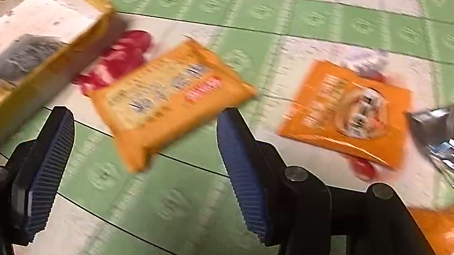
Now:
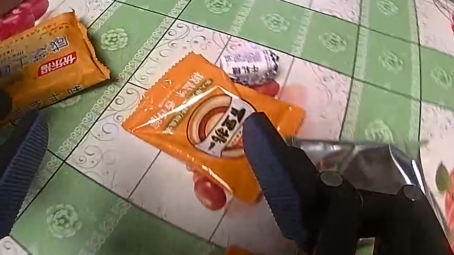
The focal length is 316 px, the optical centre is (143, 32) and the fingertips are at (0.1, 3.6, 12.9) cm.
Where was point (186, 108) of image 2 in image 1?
[334, 105]
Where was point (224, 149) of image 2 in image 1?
[369, 132]
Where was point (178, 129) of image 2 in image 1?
[327, 124]
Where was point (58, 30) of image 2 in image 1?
[189, 58]
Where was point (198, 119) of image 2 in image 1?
[341, 113]
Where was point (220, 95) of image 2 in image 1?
[355, 90]
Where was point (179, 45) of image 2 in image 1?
[297, 57]
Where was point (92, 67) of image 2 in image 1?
[238, 86]
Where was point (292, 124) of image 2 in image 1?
[405, 103]
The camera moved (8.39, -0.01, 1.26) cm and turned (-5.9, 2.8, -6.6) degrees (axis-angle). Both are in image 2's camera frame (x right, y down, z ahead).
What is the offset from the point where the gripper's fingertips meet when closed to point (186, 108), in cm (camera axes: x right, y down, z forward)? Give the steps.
Match in image 1: (334, 105)
Lens distortion: too large to triangulate
Depth by eye ≈ 17.1 cm
Right of the camera = (x − centre x) × depth / focal length = (186 − 143) × 17.1 / 316 = 2.3 cm
Down from the camera = (y − centre y) × depth / focal length = (108 − 32) × 17.1 / 316 = 4.1 cm
From the fingertips = (right, down, depth) − fingertips = (2.3, 4.1, 17.1) − (0.1, 3.6, 12.9) = (2.2, 0.5, 4.2) cm
Between the fingers? no
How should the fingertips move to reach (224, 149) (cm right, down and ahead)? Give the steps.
Match in image 1: (369, 132)
Lens distortion: too large to triangulate
Depth by eye ≈ 15.7 cm
Right of the camera ≈ 4.4 cm
Down from the camera ≈ 6.3 cm
From the fingertips = (right, down, depth) − fingertips = (4.4, 6.3, 15.7) − (0.1, 3.6, 12.9) = (4.3, 2.7, 2.8) cm
Between the fingers? no
